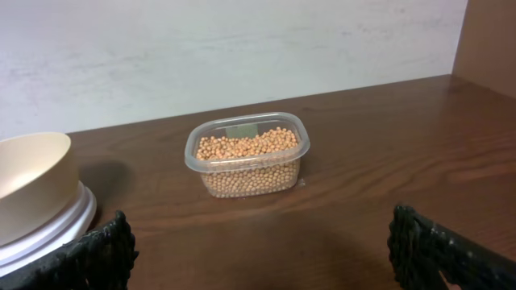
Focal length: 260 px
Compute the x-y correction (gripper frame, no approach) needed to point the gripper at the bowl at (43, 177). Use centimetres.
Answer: You'd move 22.0 centimetres left and 7.2 centimetres down.
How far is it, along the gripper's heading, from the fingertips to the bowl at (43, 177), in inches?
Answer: Around 6.1 inches forward.
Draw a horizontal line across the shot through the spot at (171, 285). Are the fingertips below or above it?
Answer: In the shot, the fingertips are above the spot at (171, 285).
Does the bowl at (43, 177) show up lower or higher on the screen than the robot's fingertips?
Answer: The bowl at (43, 177) is higher in the picture.
